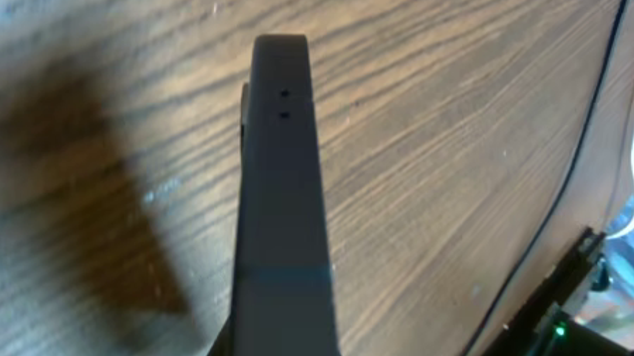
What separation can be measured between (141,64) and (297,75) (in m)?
0.050

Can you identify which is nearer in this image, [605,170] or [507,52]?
[507,52]

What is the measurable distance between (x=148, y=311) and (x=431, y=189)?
165 millimetres

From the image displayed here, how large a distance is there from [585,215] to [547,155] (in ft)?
0.657

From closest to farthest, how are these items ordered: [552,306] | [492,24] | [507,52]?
[492,24], [507,52], [552,306]

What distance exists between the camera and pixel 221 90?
0.467 ft

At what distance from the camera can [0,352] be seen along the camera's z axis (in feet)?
0.398

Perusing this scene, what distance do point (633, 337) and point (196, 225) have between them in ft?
4.183

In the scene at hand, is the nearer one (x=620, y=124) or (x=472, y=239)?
(x=472, y=239)

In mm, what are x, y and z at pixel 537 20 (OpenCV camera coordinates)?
(127, -92, 274)

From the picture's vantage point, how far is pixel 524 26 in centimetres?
26.5

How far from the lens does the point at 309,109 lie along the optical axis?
0.297ft

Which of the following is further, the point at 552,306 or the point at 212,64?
the point at 552,306

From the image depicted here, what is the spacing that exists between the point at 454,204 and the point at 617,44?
8.94 inches

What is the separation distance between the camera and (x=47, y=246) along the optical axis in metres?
0.120

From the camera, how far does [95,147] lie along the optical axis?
0.120 meters

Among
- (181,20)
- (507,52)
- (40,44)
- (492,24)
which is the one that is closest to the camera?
(40,44)

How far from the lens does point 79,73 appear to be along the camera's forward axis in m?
0.111

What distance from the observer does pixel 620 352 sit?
0.409m

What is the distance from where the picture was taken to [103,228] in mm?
130

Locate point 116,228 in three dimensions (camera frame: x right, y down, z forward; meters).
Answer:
(-0.060, 0.015, 0.133)

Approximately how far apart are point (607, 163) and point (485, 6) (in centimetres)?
36.2

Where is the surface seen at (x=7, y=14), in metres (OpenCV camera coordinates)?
(-0.069, -0.037, 0.096)
